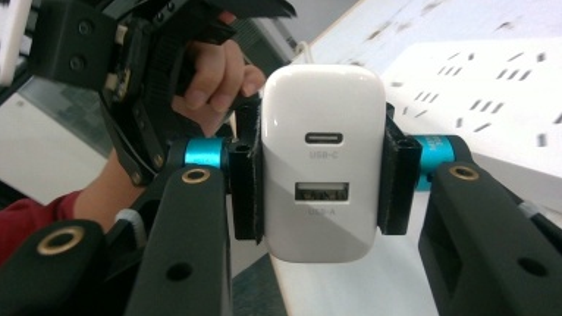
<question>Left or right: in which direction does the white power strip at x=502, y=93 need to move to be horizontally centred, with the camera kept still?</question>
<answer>left</answer>
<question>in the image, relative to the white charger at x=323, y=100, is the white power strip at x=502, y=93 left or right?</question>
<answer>right</answer>
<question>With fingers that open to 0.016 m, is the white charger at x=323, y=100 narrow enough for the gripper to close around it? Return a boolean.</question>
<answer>false</answer>
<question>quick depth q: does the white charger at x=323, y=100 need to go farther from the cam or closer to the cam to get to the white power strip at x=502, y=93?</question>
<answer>farther</answer>
